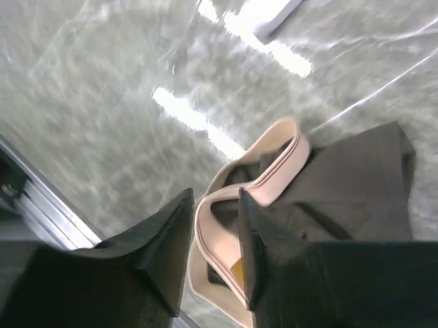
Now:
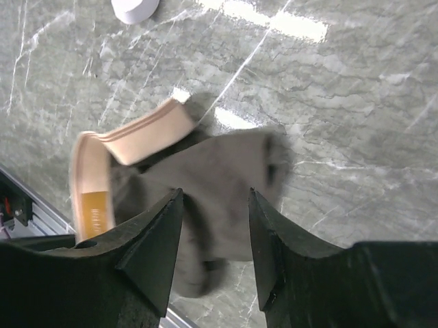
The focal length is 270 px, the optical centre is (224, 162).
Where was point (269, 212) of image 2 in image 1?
on the gripper
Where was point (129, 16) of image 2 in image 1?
[255, 30]
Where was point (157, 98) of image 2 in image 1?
[246, 111]
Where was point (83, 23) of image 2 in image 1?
[177, 17]
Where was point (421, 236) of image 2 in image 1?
out of view
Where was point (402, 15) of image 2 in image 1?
out of view
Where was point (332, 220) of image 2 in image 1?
hidden
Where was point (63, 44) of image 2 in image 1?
[142, 30]
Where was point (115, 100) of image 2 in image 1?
[191, 101]
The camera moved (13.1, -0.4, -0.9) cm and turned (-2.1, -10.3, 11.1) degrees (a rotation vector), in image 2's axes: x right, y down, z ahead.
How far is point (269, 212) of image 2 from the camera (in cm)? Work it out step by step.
In image 1: it moves with the camera, so can't triangulate
Depth: about 10.7 cm
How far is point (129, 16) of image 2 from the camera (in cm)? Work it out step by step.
In image 1: (255, 30)
Lens distortion: small
Corrected for the turn = (255, 30) rotated by (2.1, 10.3, -11.1) degrees = (278, 5)
Disparity in x = 278 - 129 = 149 px
Pixels from centre = 278 - 224 = 54 px
Depth = (focal length * move right - pixels from centre * move ahead) / disparity = (270 * 13.1 - 54 * (-0.9)) / 149 = (3537 - (-48.6)) / 149 = 3585.6 / 149 = 24.1 cm
